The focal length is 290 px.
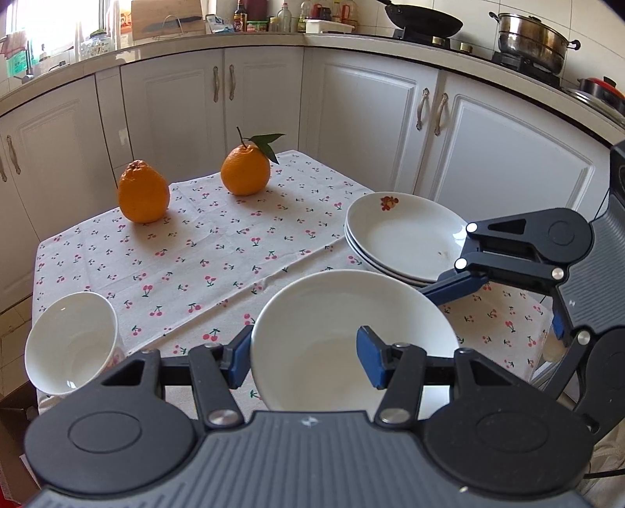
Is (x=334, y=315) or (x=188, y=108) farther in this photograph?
(x=188, y=108)

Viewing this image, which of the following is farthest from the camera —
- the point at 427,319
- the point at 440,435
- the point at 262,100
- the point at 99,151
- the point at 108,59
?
the point at 262,100

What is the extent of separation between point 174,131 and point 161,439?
43.26 inches

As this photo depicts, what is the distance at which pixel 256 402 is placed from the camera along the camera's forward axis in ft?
0.72

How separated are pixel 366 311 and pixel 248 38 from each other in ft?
3.53

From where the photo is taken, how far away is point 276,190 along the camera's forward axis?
477 millimetres

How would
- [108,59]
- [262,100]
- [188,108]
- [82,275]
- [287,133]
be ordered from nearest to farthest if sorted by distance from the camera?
[82,275] → [108,59] → [188,108] → [262,100] → [287,133]

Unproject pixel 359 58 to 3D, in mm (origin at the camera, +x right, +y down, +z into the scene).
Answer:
(178, -729, 842)

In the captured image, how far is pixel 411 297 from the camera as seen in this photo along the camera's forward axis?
0.17m

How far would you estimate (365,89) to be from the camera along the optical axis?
0.90 m

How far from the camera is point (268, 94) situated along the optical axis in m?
1.05

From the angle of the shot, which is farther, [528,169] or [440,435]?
[528,169]

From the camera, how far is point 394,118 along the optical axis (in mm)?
869

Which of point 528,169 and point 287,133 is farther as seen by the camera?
point 287,133

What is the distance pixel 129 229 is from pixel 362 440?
0.43m

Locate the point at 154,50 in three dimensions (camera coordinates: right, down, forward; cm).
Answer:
(-48.5, -66.5, 63.4)

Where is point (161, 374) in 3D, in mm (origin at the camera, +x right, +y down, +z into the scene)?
(-50, 38, 84)

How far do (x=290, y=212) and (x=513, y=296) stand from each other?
0.35 metres

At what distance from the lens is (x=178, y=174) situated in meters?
1.02

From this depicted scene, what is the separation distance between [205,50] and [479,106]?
2.964 feet

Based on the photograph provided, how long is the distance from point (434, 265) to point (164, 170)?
99.9 centimetres

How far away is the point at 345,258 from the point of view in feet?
1.19

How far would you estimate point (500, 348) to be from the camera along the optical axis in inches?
10.44
